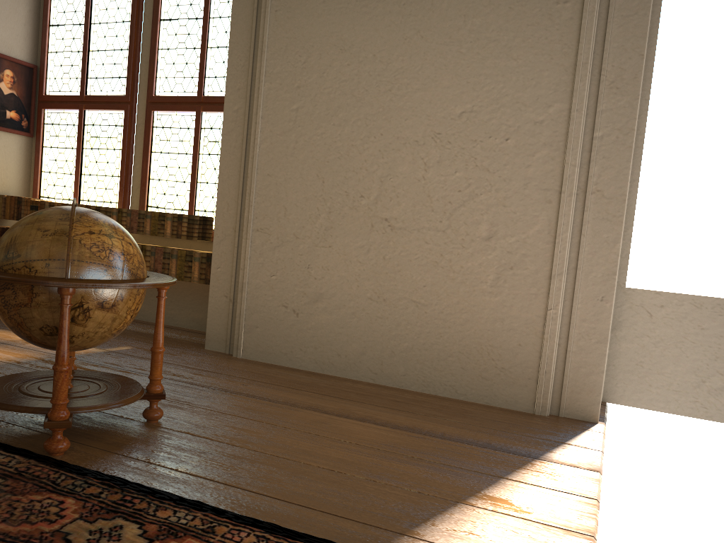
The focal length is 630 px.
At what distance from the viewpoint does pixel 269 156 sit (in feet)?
20.8

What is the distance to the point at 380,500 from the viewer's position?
10.8ft

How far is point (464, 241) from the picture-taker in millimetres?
5600

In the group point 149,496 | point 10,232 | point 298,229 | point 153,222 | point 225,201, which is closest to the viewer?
point 149,496

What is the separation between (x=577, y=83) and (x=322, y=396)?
3368 millimetres

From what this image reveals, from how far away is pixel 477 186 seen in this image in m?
5.54

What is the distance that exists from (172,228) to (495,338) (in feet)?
12.9

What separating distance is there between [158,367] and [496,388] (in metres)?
2.91

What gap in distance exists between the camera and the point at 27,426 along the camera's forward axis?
12.8 feet

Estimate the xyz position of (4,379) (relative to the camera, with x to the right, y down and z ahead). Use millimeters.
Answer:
(-2303, 614, 4040)

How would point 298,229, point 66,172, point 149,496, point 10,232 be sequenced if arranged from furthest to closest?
point 66,172
point 298,229
point 10,232
point 149,496

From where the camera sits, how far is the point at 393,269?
231 inches

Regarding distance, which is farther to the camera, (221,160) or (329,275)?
(221,160)

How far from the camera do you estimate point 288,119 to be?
20.4ft

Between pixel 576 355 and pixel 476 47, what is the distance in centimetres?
282

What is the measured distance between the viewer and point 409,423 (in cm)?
478

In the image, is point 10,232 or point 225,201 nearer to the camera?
point 10,232

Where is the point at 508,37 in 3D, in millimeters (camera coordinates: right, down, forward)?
(1264, -2121, 5400)

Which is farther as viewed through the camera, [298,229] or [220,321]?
[220,321]

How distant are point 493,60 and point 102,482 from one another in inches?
176

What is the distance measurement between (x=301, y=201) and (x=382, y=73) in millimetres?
1442

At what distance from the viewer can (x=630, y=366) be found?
6.04m

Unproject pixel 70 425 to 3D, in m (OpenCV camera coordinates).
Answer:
(-1.61, 0.78, 3.46)
